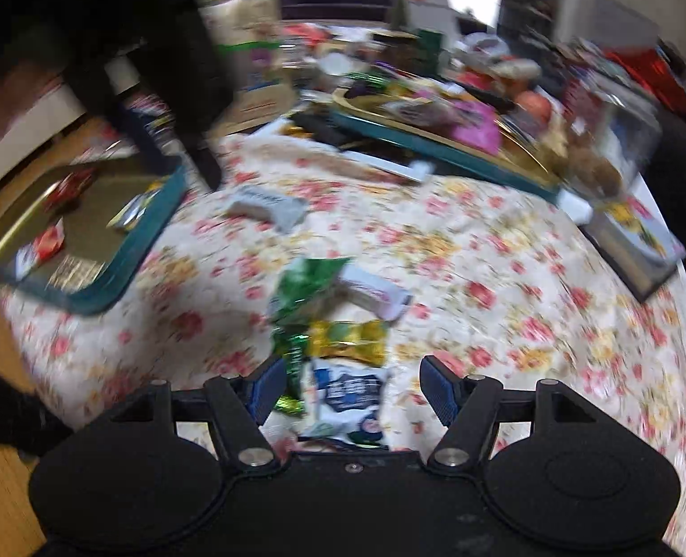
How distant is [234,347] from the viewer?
0.212 meters

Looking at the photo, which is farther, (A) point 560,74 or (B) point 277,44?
(A) point 560,74

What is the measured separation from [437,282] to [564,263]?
5.30 inches

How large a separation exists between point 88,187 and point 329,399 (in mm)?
424

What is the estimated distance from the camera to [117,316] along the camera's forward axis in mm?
222

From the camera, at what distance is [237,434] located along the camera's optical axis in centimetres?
6.2

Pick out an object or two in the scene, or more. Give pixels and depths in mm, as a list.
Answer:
- green packet (302, 291): 206 mm

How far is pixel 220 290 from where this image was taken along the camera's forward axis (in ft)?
0.798

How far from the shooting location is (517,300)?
0.787ft

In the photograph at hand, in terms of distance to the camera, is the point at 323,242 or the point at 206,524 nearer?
the point at 206,524

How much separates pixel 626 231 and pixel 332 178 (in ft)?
1.070

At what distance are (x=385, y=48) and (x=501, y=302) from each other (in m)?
0.440

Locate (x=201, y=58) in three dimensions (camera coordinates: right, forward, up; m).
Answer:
(-0.047, 0.085, 0.072)

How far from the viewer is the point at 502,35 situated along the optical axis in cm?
141.5

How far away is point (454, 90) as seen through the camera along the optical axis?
0.352m

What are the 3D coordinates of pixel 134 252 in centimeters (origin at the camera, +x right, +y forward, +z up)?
(-18.1, 24.9, 2.3)

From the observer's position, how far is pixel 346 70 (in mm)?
447

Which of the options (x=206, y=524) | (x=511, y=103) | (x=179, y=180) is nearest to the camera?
(x=206, y=524)
